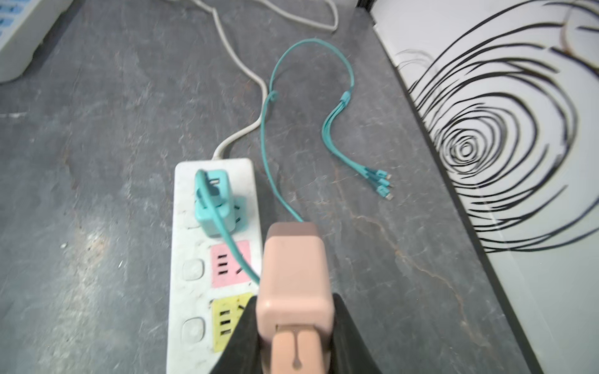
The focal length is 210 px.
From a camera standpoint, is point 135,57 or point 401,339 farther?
point 135,57

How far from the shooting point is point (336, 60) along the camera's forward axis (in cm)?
39.0

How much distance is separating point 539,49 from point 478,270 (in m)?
0.265

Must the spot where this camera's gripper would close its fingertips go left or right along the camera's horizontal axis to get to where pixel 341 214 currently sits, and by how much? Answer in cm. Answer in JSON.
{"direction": "right", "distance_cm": 5.9}

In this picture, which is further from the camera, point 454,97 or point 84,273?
point 454,97

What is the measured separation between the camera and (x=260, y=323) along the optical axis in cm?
6.7

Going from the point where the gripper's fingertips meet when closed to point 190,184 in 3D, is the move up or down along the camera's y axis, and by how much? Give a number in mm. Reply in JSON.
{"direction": "up", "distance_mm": 52}

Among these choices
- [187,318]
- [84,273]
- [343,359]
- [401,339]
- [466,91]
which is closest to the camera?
[343,359]

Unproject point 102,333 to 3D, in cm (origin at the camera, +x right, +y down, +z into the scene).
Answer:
(-15.9, 11.4, 17.4)

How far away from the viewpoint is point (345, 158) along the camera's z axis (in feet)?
0.949

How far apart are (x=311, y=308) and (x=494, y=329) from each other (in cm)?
30.7

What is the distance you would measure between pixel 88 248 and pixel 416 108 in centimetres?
51.9

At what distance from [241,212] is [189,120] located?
0.494ft

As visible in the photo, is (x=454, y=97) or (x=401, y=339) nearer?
(x=401, y=339)

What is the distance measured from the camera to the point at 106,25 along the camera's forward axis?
316mm

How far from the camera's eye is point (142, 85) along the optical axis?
0.284 meters

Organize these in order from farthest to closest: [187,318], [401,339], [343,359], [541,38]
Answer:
[541,38], [401,339], [187,318], [343,359]

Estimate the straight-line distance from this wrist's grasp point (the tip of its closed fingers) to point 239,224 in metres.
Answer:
0.121

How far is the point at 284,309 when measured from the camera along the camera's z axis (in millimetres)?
65

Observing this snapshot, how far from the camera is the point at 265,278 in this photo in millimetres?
74

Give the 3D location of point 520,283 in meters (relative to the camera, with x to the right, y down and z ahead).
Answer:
(0.295, 0.118, 0.271)

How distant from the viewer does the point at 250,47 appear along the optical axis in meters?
0.358

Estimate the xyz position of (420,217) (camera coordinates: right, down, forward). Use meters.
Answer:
(0.171, 0.040, 0.282)

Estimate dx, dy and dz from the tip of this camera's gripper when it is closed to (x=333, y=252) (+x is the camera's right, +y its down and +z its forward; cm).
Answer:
(4.5, 2.0, 14.5)

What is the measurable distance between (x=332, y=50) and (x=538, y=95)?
302 millimetres

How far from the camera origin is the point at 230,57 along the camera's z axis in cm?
33.9

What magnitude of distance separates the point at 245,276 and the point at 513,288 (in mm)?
351
